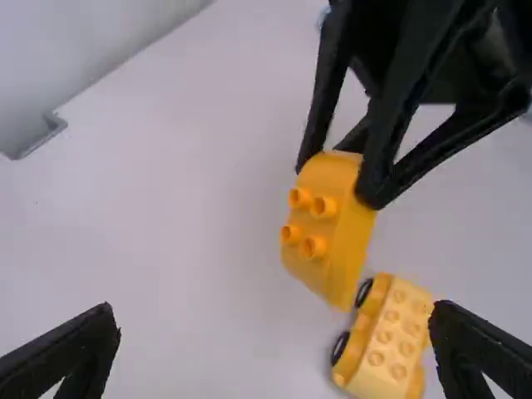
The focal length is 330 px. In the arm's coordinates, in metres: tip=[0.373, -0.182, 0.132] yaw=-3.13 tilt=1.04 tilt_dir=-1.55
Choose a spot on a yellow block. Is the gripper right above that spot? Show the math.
Yellow block: at (326, 220)
Spot straight below the gripper: (275, 378)
Error right in the image ≈ 0.019 m
Error up in the image ≈ 0.038 m
Image right, in the arm's axes = (cos(yaw), sin(yaw)) = (cos(-3.13), sin(-3.13)) = (-1.000, -0.012)
Image up, in the arm's axes = (-sin(yaw), cos(yaw)) = (0.012, -1.000)
Move = error right × image right + error up × image up = 0.019 × (-1.000, -0.012) + 0.038 × (0.012, -1.000) = (-0.019, -0.038) m
New position = tip + move = (0.373, -0.182) + (-0.019, -0.038) = (0.354, -0.220) m
Distance to move = √((-0.019)² + (-0.038)²) = 0.042 m
Lined up (within 0.02 m)? 0.042 ≥ 0.02, so no
